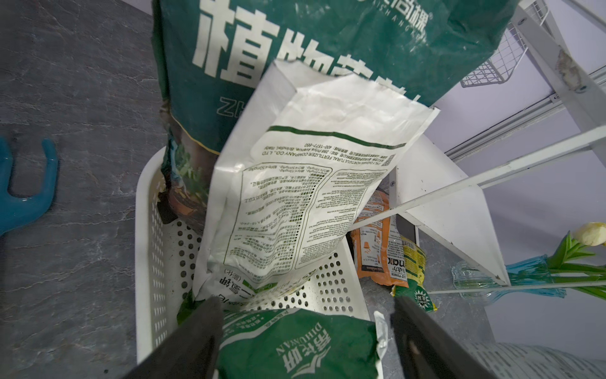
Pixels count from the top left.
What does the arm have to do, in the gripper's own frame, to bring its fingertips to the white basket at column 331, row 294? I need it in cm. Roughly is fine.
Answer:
Go 4 cm to the right, 19 cm down and 16 cm forward.
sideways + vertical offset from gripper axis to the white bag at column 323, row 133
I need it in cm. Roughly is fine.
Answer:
The sideways and vertical offset from the gripper's axis to the white bag at column 323, row 133 is 1 cm to the right and 6 cm up.
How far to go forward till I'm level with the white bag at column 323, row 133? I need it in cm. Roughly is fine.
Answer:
About 7 cm along the axis.
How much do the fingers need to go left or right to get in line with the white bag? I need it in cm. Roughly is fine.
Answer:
I'd say 1 cm to the right.
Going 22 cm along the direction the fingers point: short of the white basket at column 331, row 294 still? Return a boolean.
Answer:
False
